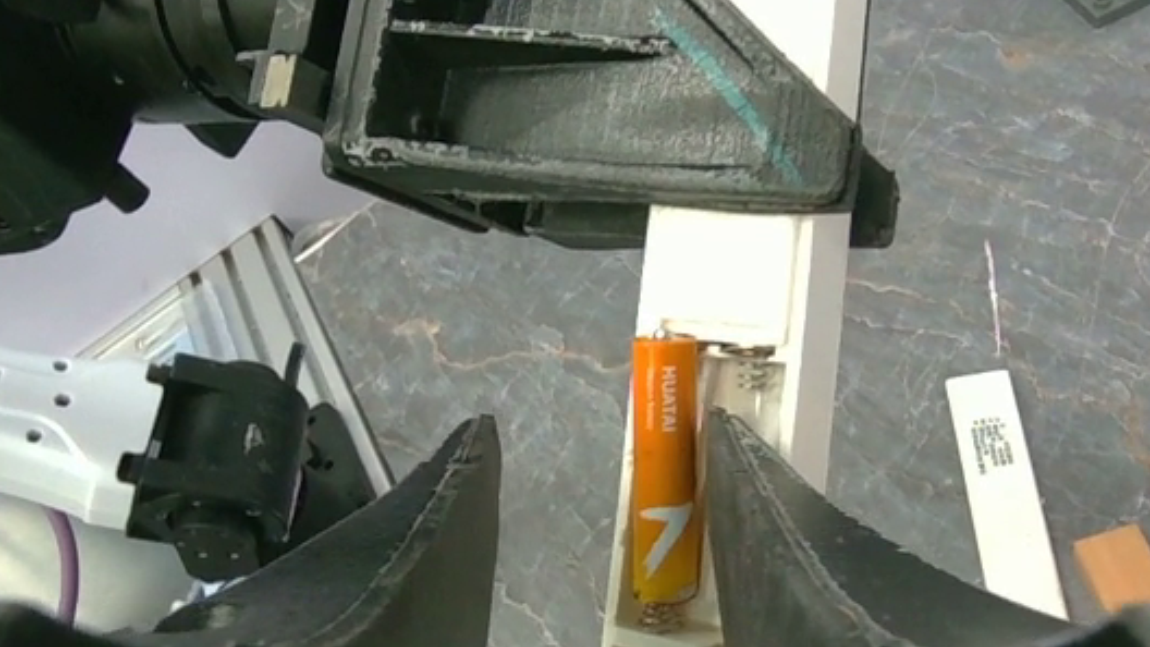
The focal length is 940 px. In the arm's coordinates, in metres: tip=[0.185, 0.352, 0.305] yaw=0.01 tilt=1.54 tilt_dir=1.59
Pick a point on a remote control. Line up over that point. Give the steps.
Remote control: pixel (754, 271)
Spot straight below the gripper: (615, 451)
Offset right in the image ≈ 0.028 m
Offset up in the image ≈ 0.020 m
Image right, in the arm's axes = (cos(yaw), sin(yaw)) = (cos(0.01), sin(0.01)) = (1.000, 0.010)
Image up, in the arm's axes = (-sin(yaw), cos(yaw)) = (-0.010, 1.000)
Move = offset right × image right + offset up × image up = 0.028 × (1.000, 0.010) + 0.020 × (-0.010, 1.000) = (0.028, 0.020) m
Goal = tip + move = (0.185, 0.352) + (0.028, 0.020) = (0.213, 0.372) m
Length of the move = √(0.028² + 0.020²) = 0.034 m
Lined up to begin with (within 0.02 m)? 0.034 ≥ 0.02, so no
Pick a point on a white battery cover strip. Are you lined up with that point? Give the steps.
White battery cover strip: pixel (1005, 495)
Spot straight below the gripper: (615, 451)
Offset right in the image ≈ 0.075 m
Offset up in the image ≈ 0.112 m, ignoring height (the point only appears below the landing spot because of the viewpoint)
Image right, in the arm's axes = (cos(yaw), sin(yaw)) = (cos(0.01), sin(0.01)) = (1.000, 0.010)
Image up, in the arm's axes = (-sin(yaw), cos(yaw)) = (-0.010, 1.000)
Move = offset right × image right + offset up × image up = 0.075 × (1.000, 0.010) + 0.112 × (-0.010, 1.000) = (0.074, 0.113) m
Goal = tip + move = (0.185, 0.352) + (0.074, 0.113) = (0.259, 0.465) m
Length of the move = √(0.074² + 0.113²) = 0.135 m
Lined up (within 0.02 m)? 0.135 ≥ 0.02, so no
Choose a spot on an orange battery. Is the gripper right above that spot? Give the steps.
Orange battery: pixel (665, 478)
Spot straight below the gripper: (615, 451)
Offset right in the image ≈ 0.008 m
Offset up in the image ≈ -0.006 m
Image right, in the arm's axes = (cos(yaw), sin(yaw)) = (cos(0.01), sin(0.01)) = (1.000, 0.010)
Image up, in the arm's axes = (-sin(yaw), cos(yaw)) = (-0.010, 1.000)
Move = offset right × image right + offset up × image up = 0.008 × (1.000, 0.010) + (-0.006) × (-0.010, 1.000) = (0.008, -0.006) m
Goal = tip + move = (0.185, 0.352) + (0.008, -0.006) = (0.193, 0.346) m
Length of the move = √(0.008² + (-0.006)²) = 0.010 m
Lined up (within 0.02 m)? 0.010 < 0.02, so yes
